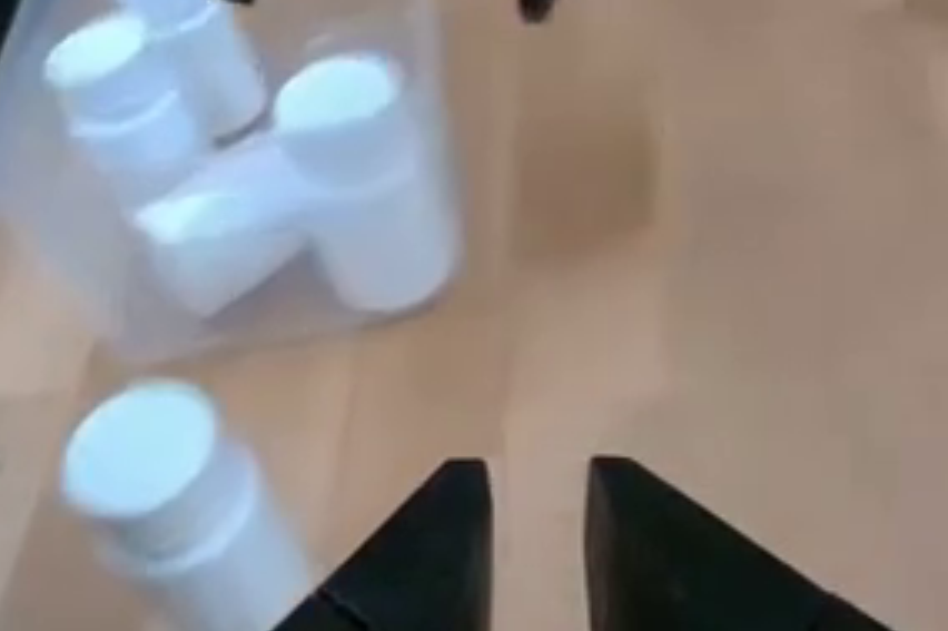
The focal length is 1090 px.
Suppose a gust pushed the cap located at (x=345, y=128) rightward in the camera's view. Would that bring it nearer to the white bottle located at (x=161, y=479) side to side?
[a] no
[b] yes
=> a
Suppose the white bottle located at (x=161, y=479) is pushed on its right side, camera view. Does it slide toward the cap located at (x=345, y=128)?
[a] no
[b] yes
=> a
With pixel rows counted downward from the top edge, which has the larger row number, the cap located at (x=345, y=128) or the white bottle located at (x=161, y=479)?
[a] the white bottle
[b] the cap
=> a
